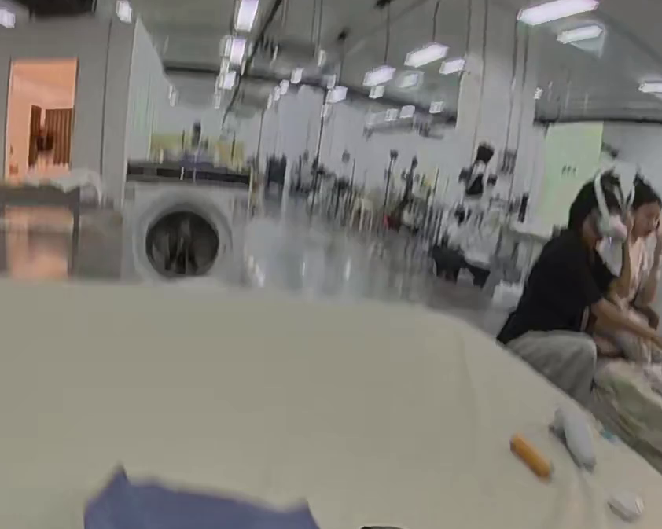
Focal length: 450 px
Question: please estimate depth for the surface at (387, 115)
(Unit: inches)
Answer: 321.0in

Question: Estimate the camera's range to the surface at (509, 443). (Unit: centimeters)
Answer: 55.6cm

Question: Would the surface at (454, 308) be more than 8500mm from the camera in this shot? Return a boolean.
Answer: false

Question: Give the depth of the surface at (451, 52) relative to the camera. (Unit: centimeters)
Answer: 787.3cm

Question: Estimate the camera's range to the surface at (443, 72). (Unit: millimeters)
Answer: 8302mm

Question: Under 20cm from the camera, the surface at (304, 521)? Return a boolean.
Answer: false

